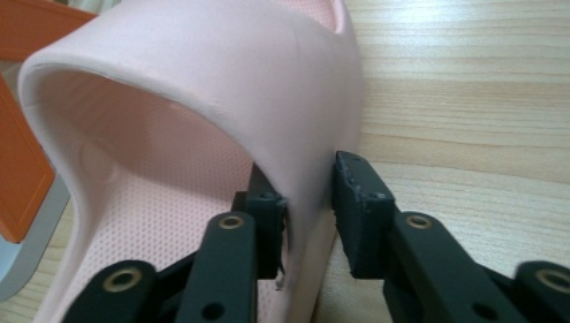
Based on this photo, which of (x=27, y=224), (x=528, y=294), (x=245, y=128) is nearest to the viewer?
(x=528, y=294)

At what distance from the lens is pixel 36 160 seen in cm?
14.7

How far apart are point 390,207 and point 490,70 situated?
114 millimetres

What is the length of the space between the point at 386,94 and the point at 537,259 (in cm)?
9.0

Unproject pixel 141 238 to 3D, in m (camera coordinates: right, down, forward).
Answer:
(-0.061, 0.033, 0.124)

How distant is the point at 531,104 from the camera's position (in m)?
0.128

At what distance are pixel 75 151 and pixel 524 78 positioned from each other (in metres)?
0.191

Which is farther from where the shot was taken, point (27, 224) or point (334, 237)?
point (27, 224)

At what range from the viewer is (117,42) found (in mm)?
76

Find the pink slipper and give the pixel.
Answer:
(202,86)

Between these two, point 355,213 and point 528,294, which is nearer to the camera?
point 528,294

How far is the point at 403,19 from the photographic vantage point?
0.536 ft

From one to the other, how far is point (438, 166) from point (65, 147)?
145mm

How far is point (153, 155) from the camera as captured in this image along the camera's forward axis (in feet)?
0.457

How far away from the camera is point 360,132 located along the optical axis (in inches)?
5.58

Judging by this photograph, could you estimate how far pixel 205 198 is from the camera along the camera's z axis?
0.136 m

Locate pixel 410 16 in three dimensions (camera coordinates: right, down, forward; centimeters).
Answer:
(7.1, -8.1, 16.3)

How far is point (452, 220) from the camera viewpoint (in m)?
0.117
